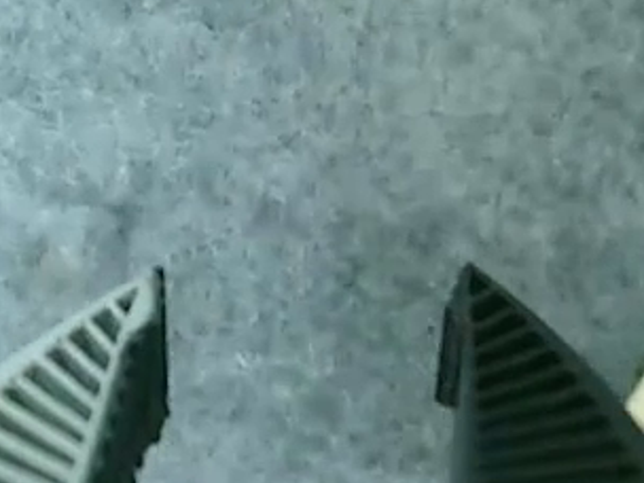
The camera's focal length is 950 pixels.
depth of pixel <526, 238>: 18 centimeters
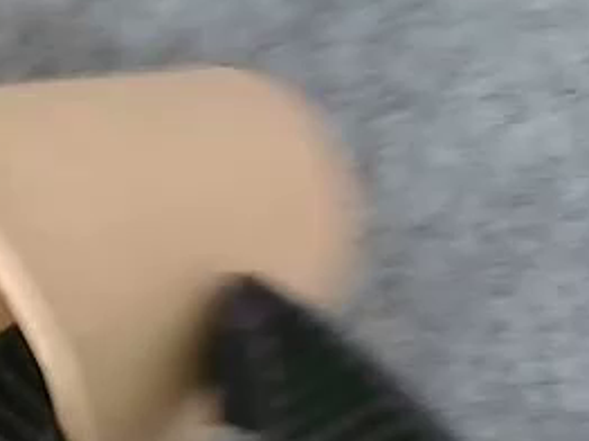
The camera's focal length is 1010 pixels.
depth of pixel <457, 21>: 22 centimeters
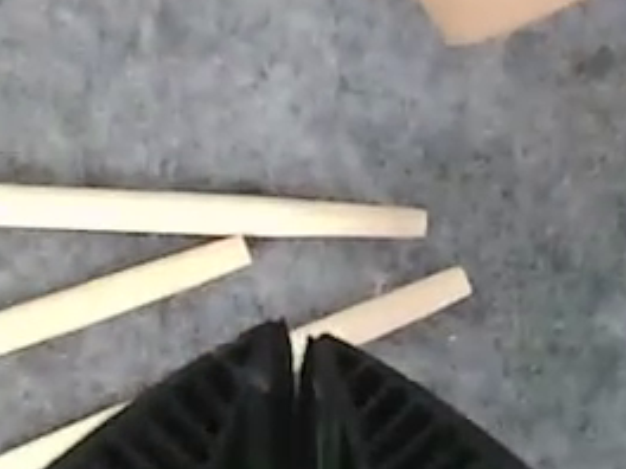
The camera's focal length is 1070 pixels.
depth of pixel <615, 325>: 15 centimeters
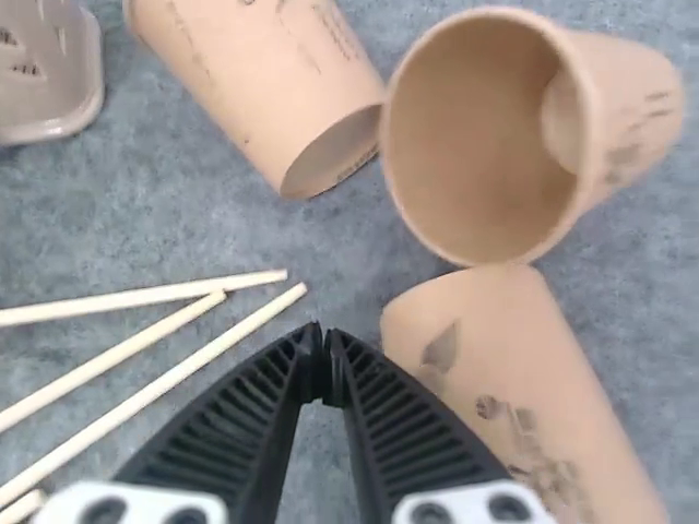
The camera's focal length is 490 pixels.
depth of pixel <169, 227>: 20 centimeters
